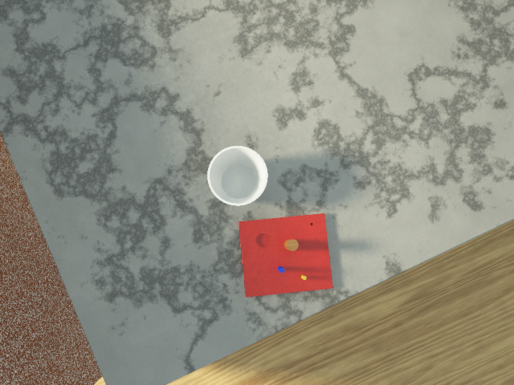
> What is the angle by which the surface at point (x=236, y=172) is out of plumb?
90 degrees
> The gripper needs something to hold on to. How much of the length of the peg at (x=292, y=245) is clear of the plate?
52 millimetres
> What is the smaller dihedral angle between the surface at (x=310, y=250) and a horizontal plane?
0 degrees
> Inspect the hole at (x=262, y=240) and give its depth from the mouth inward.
5 millimetres
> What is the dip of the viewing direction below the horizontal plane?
84 degrees
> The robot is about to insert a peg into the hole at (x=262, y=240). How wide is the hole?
22 millimetres
